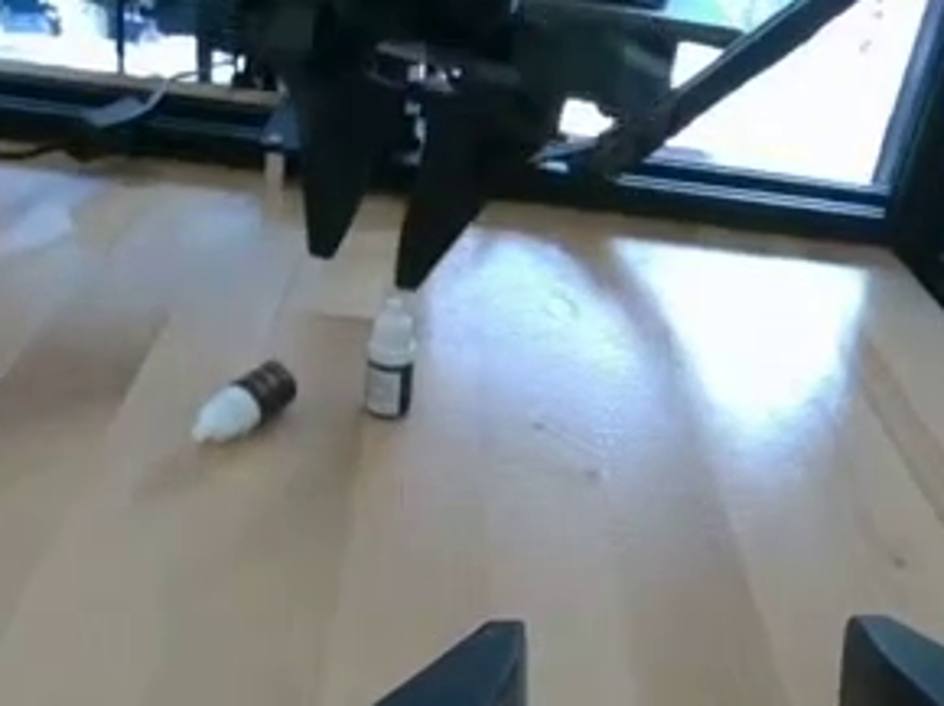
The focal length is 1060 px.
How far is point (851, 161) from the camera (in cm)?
74.0
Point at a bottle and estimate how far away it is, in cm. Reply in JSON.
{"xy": [262, 392], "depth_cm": 40.1}
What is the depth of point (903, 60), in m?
0.67
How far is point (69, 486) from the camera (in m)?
0.36
